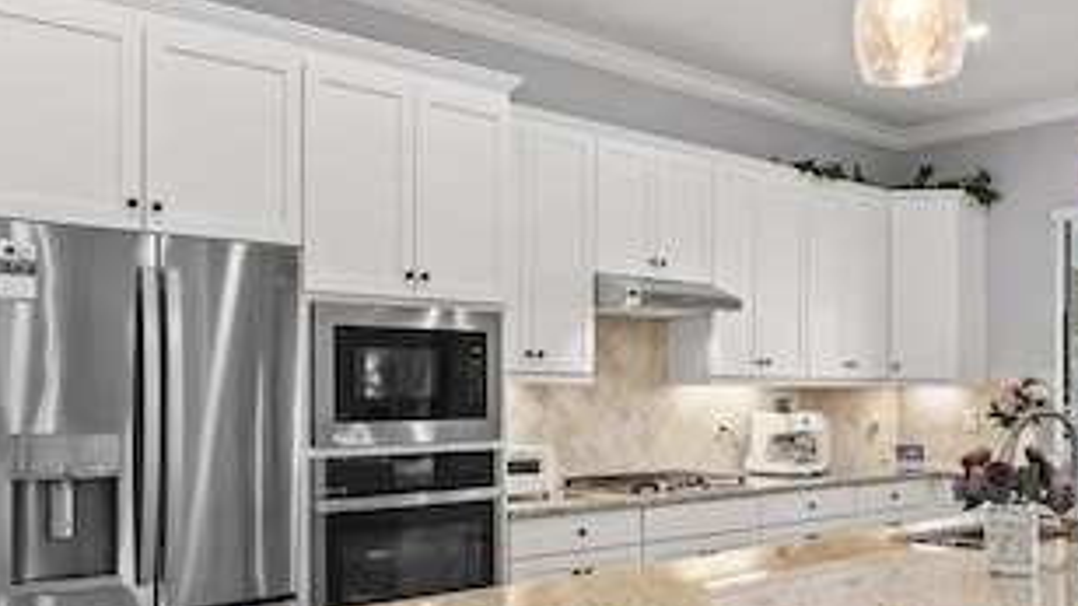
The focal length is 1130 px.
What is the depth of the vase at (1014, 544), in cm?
256.8
